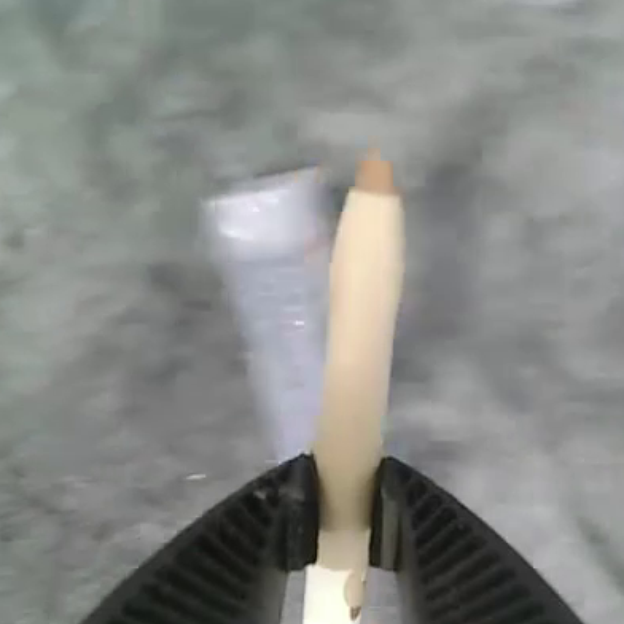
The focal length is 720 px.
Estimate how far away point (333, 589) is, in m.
0.13
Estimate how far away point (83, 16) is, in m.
0.12
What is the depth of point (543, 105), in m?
0.13
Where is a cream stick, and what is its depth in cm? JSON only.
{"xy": [368, 260], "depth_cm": 11.5}
